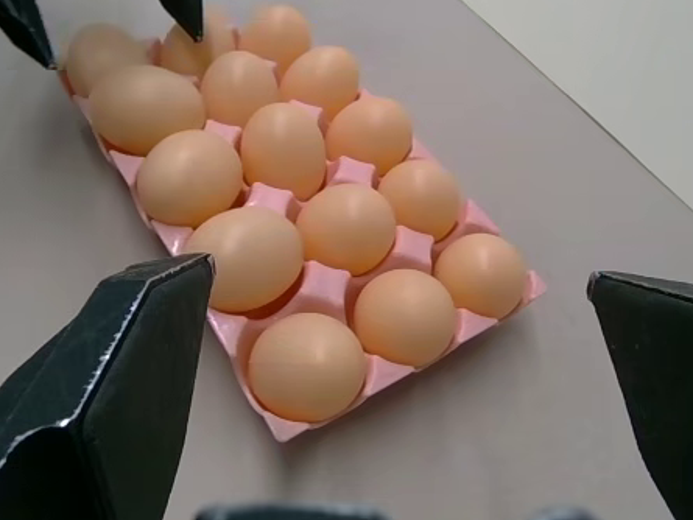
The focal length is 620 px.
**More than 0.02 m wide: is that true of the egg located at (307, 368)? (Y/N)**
Y

